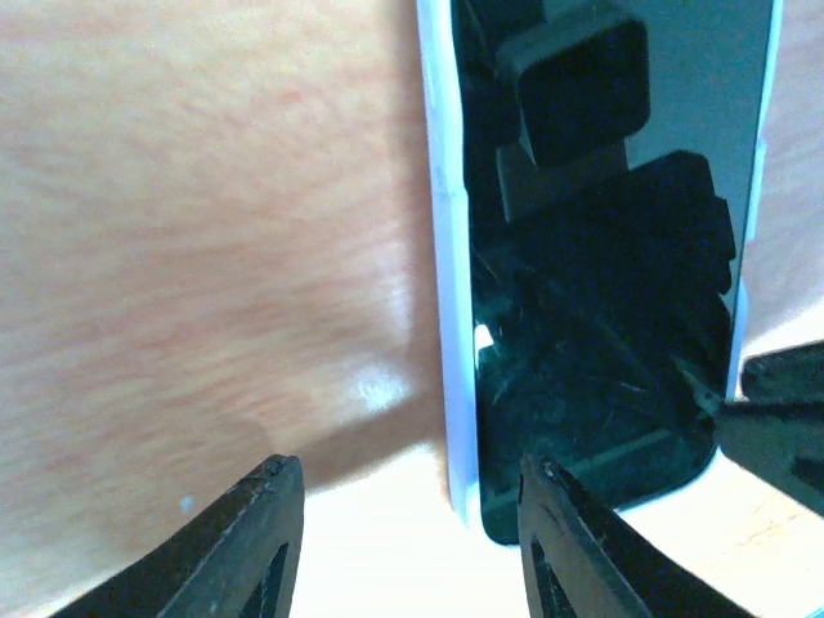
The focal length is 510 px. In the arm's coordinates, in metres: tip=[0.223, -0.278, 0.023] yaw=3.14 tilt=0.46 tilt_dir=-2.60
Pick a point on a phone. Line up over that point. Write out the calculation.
Phone: pixel (599, 148)
Going straight down, the gripper lands at: (384, 446)
Offset right in the image: about 0.042 m
Offset up in the image: about 0.063 m
Image right, in the arm's axes = (cos(yaw), sin(yaw)) = (cos(3.14), sin(3.14)) = (-1.000, 0.002)
Image up, in the arm's axes = (-sin(yaw), cos(yaw)) = (-0.002, -1.000)
Move = offset right * image right + offset up * image up = 0.042 * (-1.000, 0.002) + 0.063 * (-0.002, -1.000) = (-0.042, -0.063) m
New position = tip + move = (0.223, -0.278) + (-0.042, -0.063) = (0.181, -0.341) m
Distance to move = sqrt((-0.042)^2 + (-0.063)^2) = 0.076 m
Already lined up (within 0.02 m)? 0.076 >= 0.02, so no
